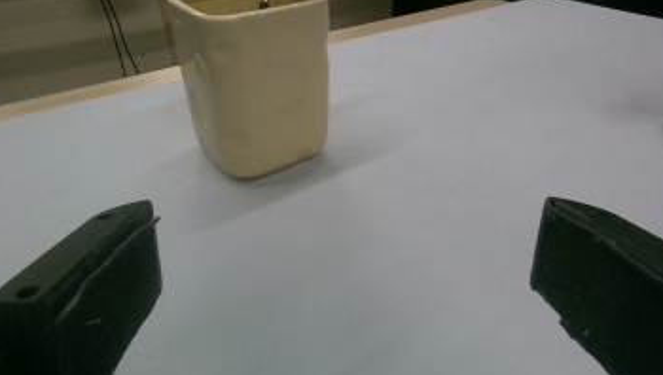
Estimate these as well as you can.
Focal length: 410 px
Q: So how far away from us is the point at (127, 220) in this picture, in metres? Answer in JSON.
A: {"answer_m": 0.078}
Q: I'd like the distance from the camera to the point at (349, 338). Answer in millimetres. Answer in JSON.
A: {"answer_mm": 188}
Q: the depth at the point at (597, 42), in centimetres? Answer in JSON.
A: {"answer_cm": 49.8}
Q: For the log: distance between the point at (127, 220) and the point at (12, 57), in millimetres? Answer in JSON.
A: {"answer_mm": 1462}
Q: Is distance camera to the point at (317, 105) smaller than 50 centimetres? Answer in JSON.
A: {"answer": true}
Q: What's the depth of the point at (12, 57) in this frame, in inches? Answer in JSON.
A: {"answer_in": 45.4}
